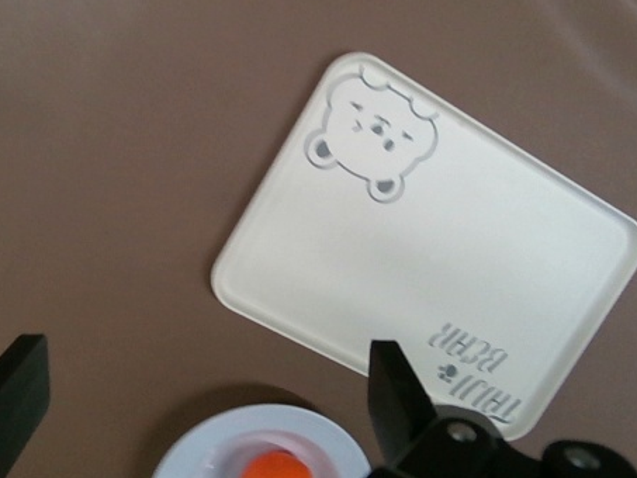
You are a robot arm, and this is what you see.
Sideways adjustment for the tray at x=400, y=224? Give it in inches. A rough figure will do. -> 6in right
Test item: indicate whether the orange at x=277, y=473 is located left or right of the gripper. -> right
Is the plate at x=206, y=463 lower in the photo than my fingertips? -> yes
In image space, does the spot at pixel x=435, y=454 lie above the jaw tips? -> no
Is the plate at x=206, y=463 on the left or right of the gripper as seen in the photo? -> left
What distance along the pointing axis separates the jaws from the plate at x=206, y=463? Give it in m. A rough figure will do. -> 0.33m
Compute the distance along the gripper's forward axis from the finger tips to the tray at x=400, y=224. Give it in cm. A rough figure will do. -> 35cm
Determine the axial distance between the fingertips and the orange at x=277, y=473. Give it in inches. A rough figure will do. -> 13in
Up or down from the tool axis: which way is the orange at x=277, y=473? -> down
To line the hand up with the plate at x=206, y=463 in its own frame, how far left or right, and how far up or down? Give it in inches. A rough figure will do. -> 1in left / 10in down
